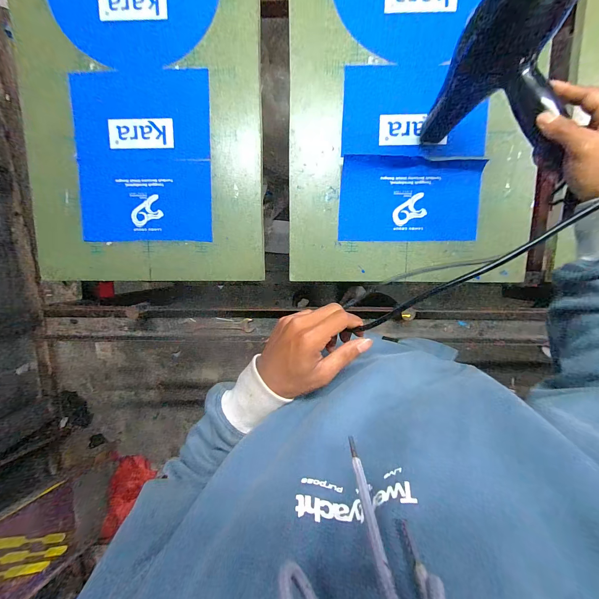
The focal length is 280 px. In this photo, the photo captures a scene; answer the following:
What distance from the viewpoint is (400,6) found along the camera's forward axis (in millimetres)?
489

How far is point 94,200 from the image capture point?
535mm

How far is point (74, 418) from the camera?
1385 millimetres

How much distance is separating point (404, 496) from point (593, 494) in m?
0.11

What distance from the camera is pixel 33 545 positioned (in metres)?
1.15

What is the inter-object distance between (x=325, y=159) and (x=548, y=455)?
1.653 ft

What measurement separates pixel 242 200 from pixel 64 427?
5.213ft

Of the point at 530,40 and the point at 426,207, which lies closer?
the point at 530,40

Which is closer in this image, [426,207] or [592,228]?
[592,228]

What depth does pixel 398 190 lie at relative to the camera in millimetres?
524

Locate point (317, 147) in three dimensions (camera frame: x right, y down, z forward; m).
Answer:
(0.031, -0.279, 0.520)

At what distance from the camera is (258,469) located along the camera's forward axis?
246 millimetres

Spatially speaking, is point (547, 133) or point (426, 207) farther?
point (426, 207)

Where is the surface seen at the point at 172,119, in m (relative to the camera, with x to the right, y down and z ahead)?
(-0.234, -0.329, 0.513)

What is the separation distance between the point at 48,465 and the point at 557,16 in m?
2.05

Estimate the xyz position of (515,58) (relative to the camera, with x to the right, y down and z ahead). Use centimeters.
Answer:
(24.3, -27.2, 32.8)

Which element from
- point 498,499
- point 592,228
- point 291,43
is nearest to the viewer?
point 498,499

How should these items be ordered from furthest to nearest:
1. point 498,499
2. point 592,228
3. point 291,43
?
point 291,43 → point 592,228 → point 498,499

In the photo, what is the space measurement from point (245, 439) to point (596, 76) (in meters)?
0.81

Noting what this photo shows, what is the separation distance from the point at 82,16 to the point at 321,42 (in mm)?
423

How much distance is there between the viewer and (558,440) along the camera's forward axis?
0.686 feet

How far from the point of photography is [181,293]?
0.56 m

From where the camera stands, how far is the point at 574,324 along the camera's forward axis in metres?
0.32
